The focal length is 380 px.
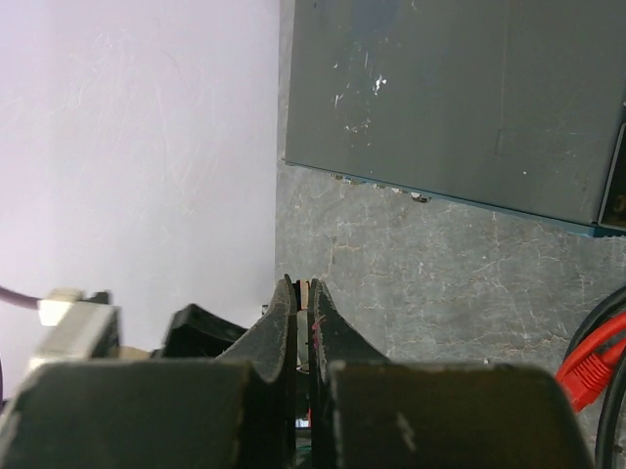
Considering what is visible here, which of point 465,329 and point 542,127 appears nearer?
point 542,127

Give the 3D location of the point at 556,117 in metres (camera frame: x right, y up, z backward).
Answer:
(0.110, 0.053, -0.170)

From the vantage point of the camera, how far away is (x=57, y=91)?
26.43 inches

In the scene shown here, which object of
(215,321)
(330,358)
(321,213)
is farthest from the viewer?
(321,213)

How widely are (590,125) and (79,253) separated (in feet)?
2.595

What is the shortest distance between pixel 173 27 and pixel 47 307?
0.691 metres

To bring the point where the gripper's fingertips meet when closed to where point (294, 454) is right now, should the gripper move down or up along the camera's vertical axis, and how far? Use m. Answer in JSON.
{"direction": "down", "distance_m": 0.022}

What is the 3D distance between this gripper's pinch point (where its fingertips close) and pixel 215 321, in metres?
0.131

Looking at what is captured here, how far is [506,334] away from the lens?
9.73 inches

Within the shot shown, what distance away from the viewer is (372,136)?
12.74 inches

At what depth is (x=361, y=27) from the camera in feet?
1.114

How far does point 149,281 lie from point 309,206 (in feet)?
1.301

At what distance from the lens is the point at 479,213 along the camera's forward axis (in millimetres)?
268

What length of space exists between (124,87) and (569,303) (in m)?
0.767

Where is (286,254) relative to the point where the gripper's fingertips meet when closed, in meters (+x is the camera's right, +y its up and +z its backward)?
(-0.043, -0.014, -0.541)

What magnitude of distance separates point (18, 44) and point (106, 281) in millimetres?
438

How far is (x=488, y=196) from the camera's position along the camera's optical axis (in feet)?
0.677

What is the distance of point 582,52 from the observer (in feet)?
0.522

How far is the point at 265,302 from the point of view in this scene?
2.808 ft

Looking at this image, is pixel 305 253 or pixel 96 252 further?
pixel 96 252

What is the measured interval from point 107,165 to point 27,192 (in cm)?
14.0

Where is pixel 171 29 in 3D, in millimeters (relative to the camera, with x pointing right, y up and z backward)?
(-266, 392, -722)

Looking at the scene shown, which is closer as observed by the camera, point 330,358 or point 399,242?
point 330,358

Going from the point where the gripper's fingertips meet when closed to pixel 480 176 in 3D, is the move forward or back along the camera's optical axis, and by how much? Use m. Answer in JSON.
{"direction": "forward", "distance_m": 0.063}

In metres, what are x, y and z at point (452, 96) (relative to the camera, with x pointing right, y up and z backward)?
(0.086, 0.085, -0.232)

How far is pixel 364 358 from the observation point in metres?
0.076

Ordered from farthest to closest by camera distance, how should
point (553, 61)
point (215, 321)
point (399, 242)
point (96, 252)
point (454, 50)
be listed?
point (96, 252) → point (399, 242) → point (215, 321) → point (454, 50) → point (553, 61)
